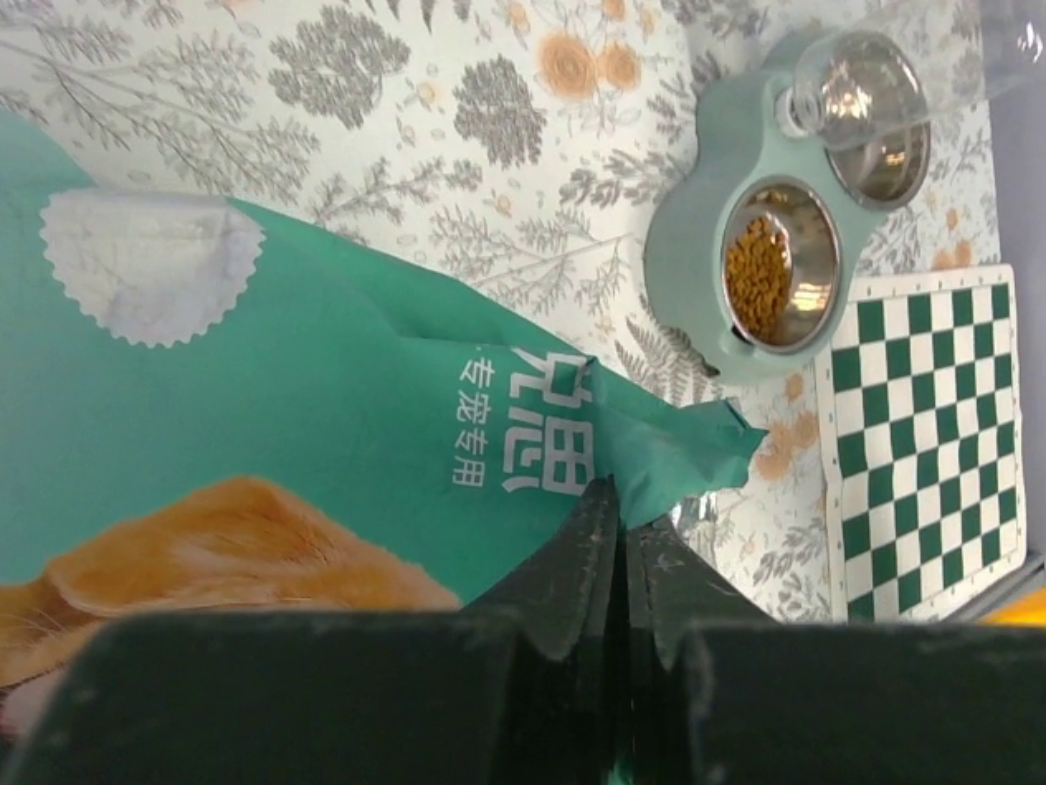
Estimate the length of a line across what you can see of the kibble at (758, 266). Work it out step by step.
Actual size: about 8.6 cm
Edges: (758, 218), (758, 337)
Size in pixels = 337 - 218 = 119 px
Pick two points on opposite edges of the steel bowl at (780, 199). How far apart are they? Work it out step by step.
Actual size: about 12.0 cm
Edges: (779, 177), (779, 352)
Size in pixels = 352 - 177 = 175 px
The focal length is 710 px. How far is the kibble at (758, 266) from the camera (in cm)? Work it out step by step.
Distance = focal length * actual size / size in pixels = 710 * 8.6 / 119 = 51.3 cm
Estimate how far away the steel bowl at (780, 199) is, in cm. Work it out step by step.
Distance = focal length * actual size / size in pixels = 710 * 12.0 / 175 = 48.7 cm
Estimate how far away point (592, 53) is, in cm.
45.2
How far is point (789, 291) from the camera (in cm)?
52.5
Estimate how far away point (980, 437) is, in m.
0.740
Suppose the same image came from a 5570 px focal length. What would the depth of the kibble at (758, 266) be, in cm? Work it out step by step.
Distance = focal length * actual size / size in pixels = 5570 * 8.6 / 119 = 402.5 cm
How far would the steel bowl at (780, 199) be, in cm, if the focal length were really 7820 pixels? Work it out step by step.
Distance = focal length * actual size / size in pixels = 7820 * 12.0 / 175 = 536.2 cm
